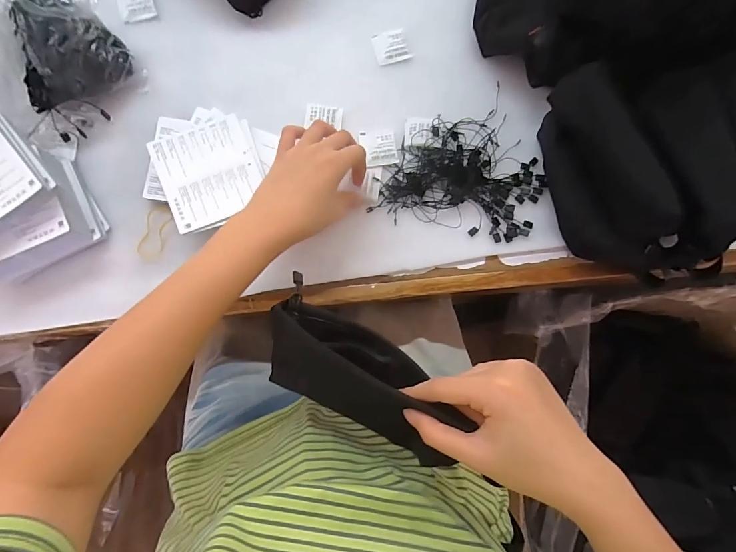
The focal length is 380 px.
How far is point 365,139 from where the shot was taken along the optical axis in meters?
0.410

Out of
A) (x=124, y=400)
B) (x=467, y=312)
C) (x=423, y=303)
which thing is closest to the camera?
(x=124, y=400)

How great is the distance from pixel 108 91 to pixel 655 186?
54.8 cm

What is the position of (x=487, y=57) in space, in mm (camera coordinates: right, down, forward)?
(138, -254, 436)

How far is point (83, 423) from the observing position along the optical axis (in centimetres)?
23.0

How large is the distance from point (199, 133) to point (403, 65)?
0.238 metres

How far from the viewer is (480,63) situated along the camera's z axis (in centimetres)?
43.7

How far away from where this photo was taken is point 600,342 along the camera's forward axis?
0.883 m

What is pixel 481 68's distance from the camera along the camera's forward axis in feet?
1.432

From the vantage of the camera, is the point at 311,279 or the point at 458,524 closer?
the point at 458,524

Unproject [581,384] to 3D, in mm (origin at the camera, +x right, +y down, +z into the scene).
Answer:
(328, 166, 577)

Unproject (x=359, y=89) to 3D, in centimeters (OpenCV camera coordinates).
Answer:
(-1.0, -21.1, 42.3)

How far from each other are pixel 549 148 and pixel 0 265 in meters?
0.532

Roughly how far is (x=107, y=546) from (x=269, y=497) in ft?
1.579

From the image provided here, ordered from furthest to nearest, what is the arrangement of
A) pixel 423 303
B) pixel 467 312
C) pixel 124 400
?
pixel 467 312 → pixel 423 303 → pixel 124 400

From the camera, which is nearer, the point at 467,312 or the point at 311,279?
the point at 311,279

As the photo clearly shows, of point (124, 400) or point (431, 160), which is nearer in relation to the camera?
point (124, 400)

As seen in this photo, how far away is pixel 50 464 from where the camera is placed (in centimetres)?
21.5

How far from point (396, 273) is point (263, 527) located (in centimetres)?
24.4

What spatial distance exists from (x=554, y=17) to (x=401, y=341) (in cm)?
38.1

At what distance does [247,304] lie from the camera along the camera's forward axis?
15.10 inches

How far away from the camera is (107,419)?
24.3 cm

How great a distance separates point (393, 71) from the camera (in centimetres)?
42.9
